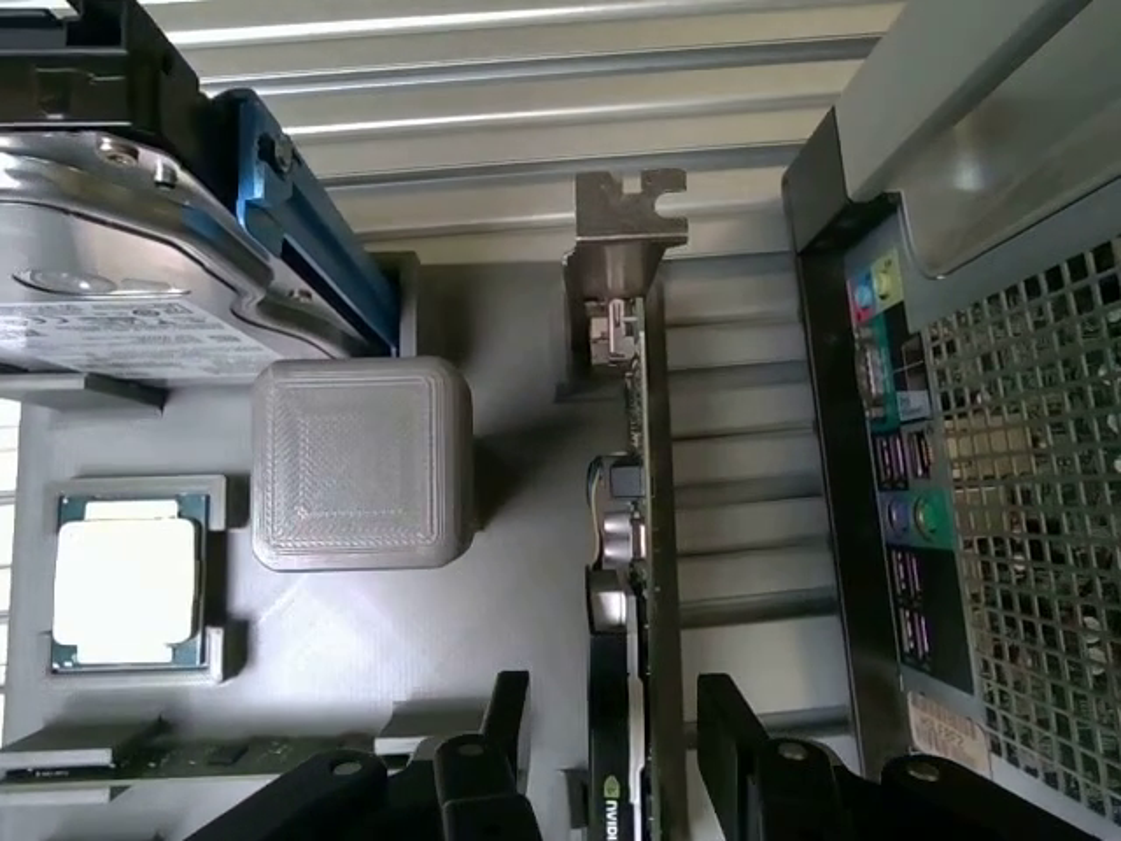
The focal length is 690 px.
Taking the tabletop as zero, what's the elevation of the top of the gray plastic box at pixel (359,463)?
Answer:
14.3cm
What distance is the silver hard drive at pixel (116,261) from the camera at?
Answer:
11.4cm
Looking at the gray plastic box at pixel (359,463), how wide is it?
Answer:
2.9cm
